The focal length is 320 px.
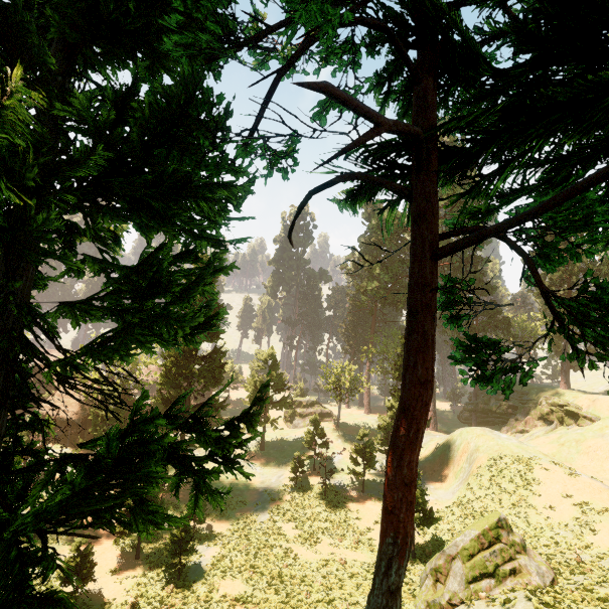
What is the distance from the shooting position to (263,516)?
2899cm

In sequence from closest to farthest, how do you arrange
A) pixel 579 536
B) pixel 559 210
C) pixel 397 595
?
1. pixel 559 210
2. pixel 397 595
3. pixel 579 536

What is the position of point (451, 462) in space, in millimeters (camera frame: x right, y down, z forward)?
(16680, 17890, 36868)

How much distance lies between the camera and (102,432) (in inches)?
1251

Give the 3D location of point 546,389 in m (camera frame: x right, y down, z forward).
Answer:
(36.21, 12.61, 48.54)

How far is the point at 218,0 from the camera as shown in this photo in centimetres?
429

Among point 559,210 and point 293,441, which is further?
point 293,441

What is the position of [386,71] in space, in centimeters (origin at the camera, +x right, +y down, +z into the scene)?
(185, -528, 722)

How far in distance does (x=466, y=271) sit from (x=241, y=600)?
51900mm

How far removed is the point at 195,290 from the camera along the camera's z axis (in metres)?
5.77

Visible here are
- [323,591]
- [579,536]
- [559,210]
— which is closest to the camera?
[559,210]

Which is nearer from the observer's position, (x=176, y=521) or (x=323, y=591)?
(x=176, y=521)

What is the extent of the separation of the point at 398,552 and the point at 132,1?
9.74 meters

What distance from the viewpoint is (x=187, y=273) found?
6534 mm

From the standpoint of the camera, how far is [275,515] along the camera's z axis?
28738 millimetres

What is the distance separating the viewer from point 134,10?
16.0 ft

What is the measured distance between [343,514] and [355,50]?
3223 centimetres

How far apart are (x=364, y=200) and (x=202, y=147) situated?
14.5 ft

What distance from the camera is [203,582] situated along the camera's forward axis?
1855 centimetres

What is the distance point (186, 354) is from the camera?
33000 mm

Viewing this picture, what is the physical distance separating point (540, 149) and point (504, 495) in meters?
31.9

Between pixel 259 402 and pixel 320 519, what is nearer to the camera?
pixel 259 402

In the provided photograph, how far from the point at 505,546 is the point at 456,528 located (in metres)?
12.0
